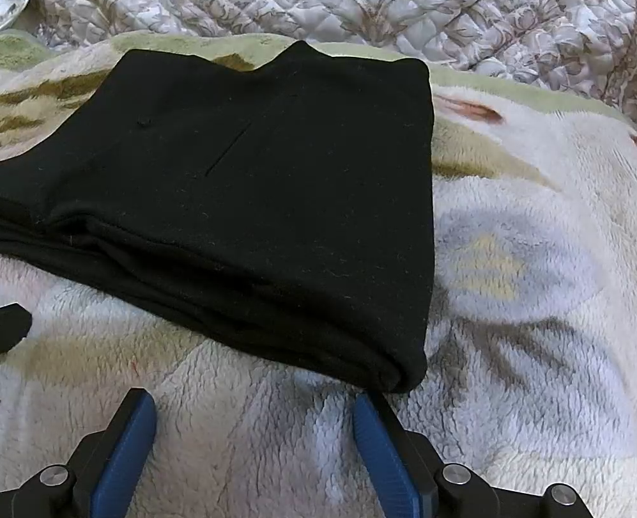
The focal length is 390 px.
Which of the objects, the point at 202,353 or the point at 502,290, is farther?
the point at 502,290

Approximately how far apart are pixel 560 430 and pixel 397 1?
0.378 m

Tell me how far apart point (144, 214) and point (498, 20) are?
0.394 m

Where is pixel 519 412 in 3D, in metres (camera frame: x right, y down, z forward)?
(0.070, 0.049, 0.114)

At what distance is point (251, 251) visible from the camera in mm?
107

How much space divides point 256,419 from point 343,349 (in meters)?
0.034

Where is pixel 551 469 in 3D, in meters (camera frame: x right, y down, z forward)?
(0.079, 0.063, 0.098)

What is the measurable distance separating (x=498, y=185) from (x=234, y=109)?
144mm

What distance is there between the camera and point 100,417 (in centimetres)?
10.4

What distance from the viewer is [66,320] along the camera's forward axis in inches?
5.02

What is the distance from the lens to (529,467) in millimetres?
99

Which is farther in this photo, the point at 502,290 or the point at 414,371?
the point at 502,290

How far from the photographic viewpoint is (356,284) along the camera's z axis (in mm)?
111

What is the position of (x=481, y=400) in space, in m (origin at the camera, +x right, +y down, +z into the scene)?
(0.057, 0.045, 0.119)

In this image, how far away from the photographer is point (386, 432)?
0.092m

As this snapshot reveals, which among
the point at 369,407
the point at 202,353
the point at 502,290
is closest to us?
the point at 369,407

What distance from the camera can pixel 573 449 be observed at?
0.331 ft

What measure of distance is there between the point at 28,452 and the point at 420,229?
0.159 meters

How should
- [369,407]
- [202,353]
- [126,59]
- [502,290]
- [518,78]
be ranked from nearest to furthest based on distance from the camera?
[369,407] < [202,353] < [502,290] < [126,59] < [518,78]

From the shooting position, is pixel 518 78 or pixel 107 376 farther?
pixel 518 78

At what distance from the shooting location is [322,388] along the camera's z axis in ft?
0.395

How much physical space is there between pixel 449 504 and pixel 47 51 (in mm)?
598

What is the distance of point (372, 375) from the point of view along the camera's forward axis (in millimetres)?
112
